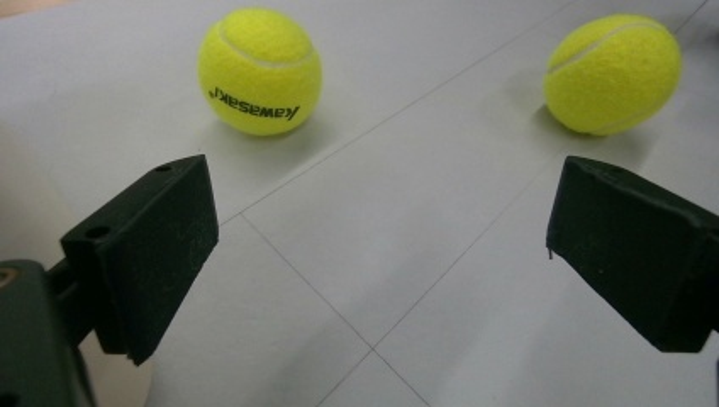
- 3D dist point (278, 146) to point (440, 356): 139 mm
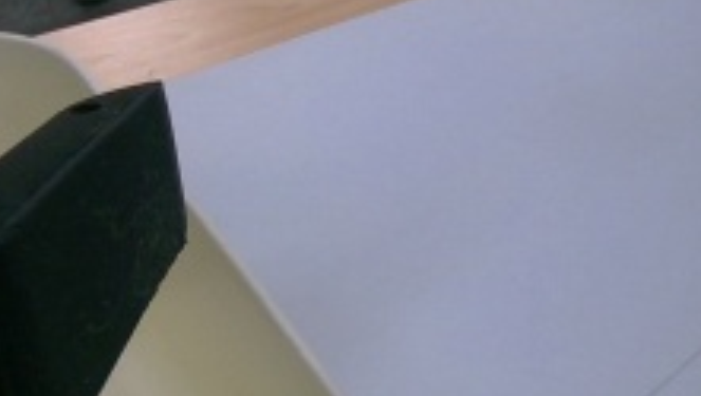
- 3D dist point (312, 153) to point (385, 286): 91 mm
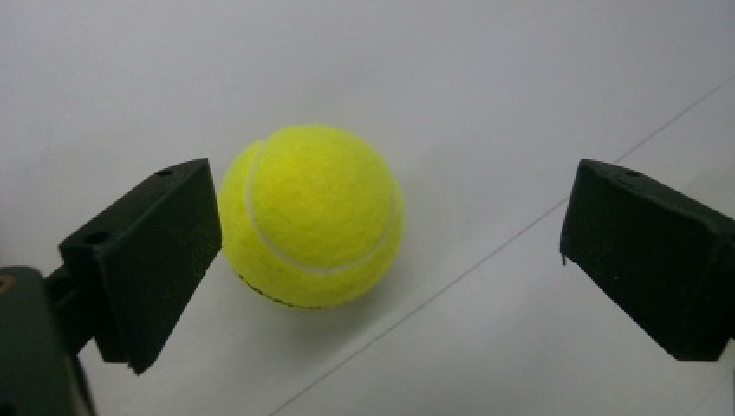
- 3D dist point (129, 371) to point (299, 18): 192 mm
